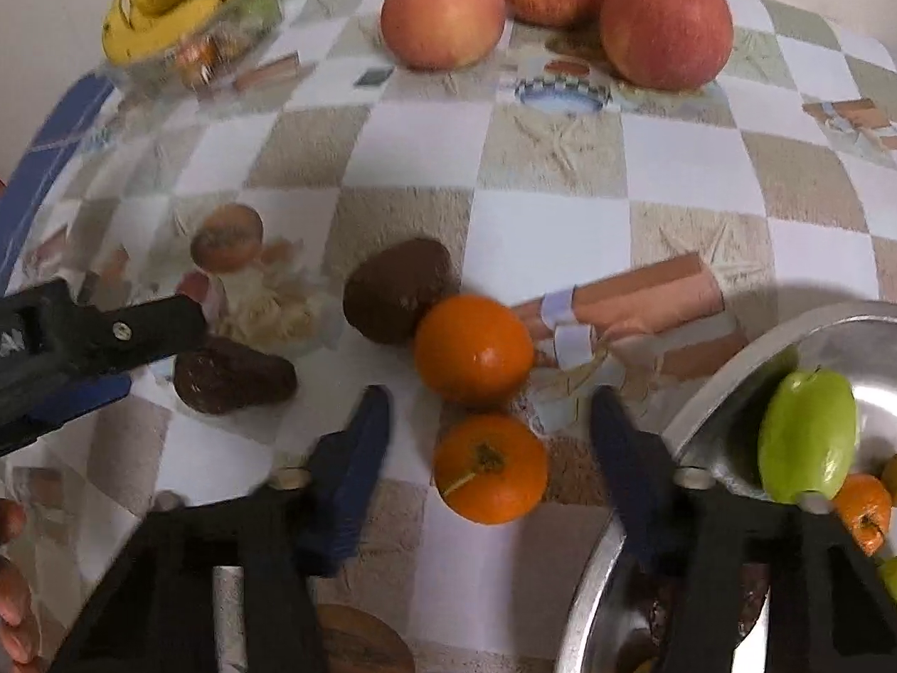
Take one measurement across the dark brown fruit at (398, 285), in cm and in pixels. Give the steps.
Actual span ≈ 4.5 cm
Edges: (359, 332), (437, 241)
Span in pixels = √((437 − 359)² + (332 − 241)²) = 120 px
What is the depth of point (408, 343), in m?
0.16
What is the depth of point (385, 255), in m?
0.16
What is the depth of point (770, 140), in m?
0.19
